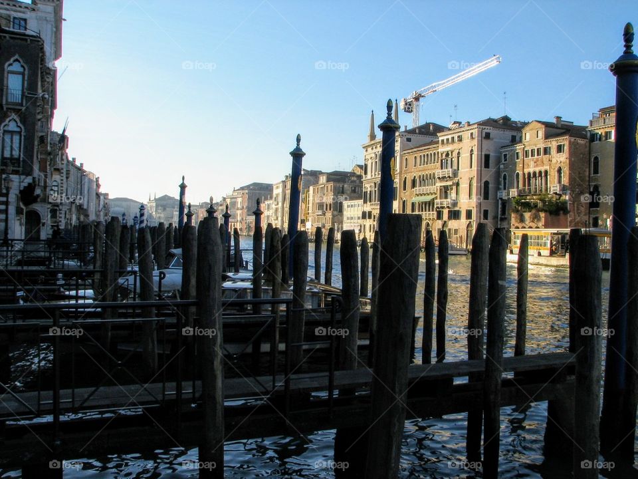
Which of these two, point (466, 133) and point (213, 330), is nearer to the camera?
point (213, 330)

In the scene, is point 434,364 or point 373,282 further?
point 373,282

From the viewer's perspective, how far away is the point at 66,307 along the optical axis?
4.89m

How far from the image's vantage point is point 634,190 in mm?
6684

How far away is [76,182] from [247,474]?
56.9 m

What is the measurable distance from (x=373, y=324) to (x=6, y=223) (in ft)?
40.7

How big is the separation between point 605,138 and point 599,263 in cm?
4489

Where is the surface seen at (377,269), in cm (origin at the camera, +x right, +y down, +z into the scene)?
(103, 52, 1088)

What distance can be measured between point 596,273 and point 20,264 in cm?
1469

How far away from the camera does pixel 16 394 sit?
201 inches

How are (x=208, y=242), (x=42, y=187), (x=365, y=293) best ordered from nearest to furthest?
(x=208, y=242) < (x=365, y=293) < (x=42, y=187)

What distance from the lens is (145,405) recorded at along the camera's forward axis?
17.6 ft

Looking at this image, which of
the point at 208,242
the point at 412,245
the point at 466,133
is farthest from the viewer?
the point at 466,133

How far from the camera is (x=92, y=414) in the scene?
8109mm

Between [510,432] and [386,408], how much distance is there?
4614mm

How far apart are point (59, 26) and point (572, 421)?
1577 inches

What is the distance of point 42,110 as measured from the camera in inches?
1180

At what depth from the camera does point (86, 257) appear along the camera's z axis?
20.3 meters

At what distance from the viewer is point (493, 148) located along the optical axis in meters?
56.3

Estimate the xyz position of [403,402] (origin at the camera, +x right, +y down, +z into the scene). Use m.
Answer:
(0.57, 1.11, 4.20)

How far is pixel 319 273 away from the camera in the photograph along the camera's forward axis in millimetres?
17609

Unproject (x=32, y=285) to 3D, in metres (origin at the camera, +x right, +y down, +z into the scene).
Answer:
(-4.92, 0.79, 10.58)
